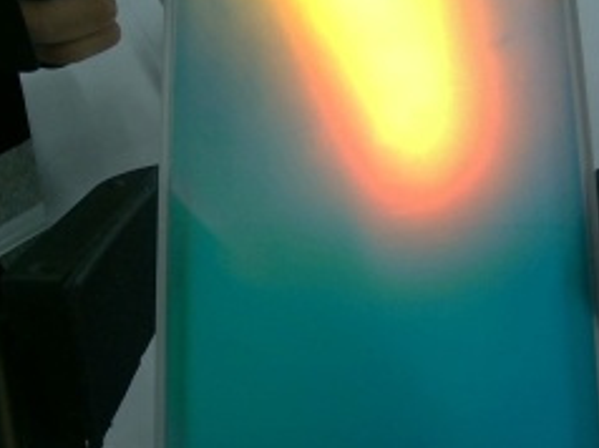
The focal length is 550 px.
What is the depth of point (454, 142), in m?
0.08
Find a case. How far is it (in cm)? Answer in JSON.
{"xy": [386, 184], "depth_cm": 7.6}
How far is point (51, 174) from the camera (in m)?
0.36
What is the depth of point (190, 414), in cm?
7.5
